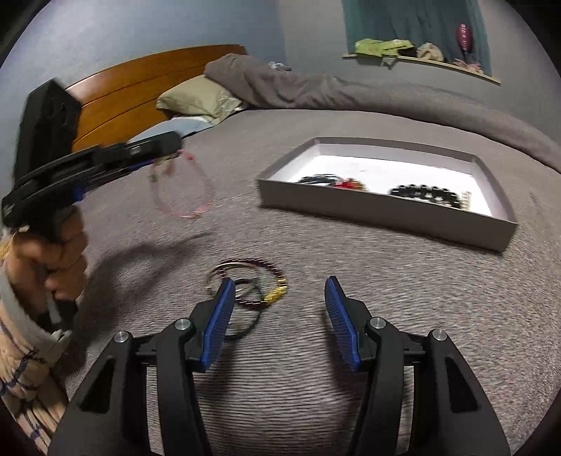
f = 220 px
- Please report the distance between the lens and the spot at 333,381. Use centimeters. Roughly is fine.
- I'd say 10 cm.
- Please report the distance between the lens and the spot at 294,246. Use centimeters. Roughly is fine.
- I'd say 20 cm.
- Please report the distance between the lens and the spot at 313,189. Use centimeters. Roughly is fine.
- I'd say 21 cm.
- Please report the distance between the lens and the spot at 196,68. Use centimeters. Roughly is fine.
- I'd say 108 cm.
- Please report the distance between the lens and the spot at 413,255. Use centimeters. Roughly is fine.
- I'd say 15 cm.
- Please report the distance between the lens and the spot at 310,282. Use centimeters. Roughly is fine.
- I'd say 16 cm.
